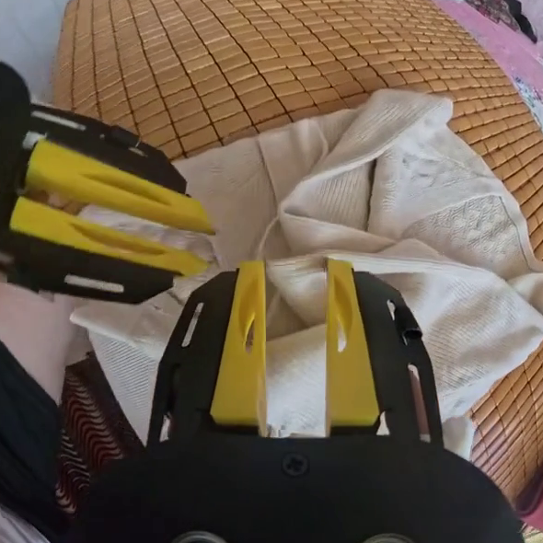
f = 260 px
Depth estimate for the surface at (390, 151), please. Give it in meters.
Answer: The depth is 0.231 meters.
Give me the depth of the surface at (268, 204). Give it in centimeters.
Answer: Approximately 23.2 centimeters.
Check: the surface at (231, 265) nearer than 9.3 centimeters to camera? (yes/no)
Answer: No.
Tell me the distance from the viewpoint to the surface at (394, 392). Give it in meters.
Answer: I'd say 0.061 meters.
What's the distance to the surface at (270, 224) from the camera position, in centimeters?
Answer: Its depth is about 22.6 centimeters.
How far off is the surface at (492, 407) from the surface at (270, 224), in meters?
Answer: Looks like 0.354 meters.
